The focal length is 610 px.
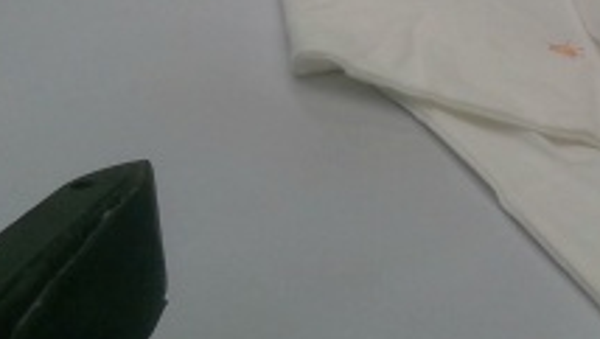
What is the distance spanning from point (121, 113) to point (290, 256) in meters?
0.115

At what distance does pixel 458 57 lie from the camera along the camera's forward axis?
12.43 inches

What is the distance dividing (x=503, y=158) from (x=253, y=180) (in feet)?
0.339

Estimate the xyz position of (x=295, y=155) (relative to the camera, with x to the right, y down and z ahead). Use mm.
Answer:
(-1, -6, 255)

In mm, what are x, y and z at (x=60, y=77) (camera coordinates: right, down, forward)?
(-112, -44, 303)

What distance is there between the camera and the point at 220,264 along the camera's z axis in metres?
0.209

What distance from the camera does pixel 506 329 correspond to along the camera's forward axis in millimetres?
184

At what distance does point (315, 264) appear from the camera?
0.681 ft

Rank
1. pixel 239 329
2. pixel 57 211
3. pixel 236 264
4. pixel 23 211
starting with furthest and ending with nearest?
pixel 23 211 > pixel 236 264 > pixel 239 329 > pixel 57 211

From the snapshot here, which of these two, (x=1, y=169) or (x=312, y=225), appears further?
(x=1, y=169)

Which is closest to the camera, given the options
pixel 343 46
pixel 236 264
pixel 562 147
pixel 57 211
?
pixel 57 211

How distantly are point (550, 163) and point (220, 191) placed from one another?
0.443 feet

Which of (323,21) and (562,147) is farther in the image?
(323,21)

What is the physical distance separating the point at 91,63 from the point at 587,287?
0.250 metres

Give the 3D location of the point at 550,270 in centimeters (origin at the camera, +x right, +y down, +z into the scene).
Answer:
(8.7, 3.5, 20.2)

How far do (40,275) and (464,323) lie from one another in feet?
0.481

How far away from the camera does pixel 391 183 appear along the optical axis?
0.240 meters

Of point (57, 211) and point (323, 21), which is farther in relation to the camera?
point (323, 21)

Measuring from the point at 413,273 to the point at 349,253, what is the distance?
2.3cm

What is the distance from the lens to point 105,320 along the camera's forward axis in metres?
0.080

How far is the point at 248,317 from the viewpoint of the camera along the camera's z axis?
192 millimetres

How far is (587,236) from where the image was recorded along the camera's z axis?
0.691 feet

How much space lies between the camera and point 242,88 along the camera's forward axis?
296 mm
